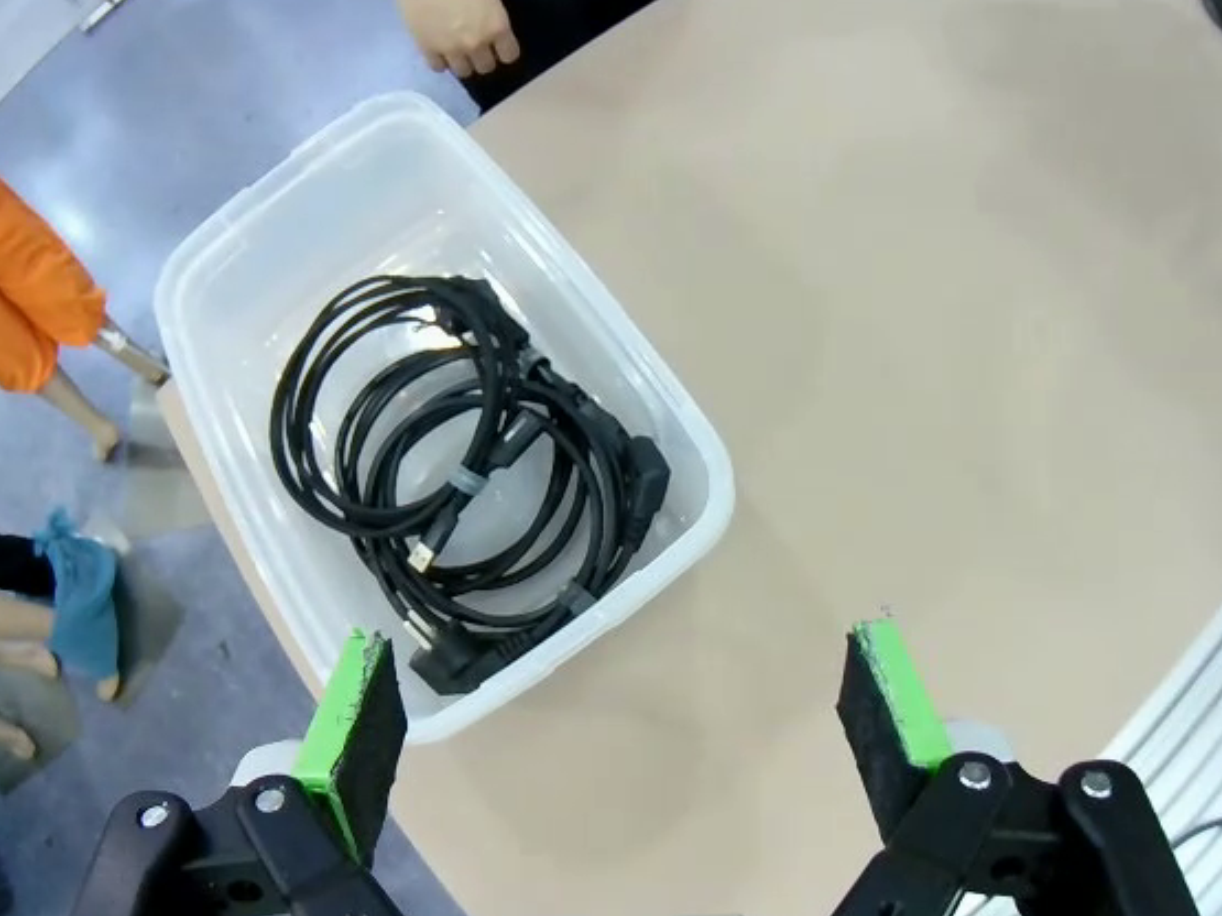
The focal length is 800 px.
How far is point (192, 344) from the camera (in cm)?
41.9
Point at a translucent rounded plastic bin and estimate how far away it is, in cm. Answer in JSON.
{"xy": [388, 192], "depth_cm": 48.9}
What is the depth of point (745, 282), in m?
0.491
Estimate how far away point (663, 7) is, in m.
0.578
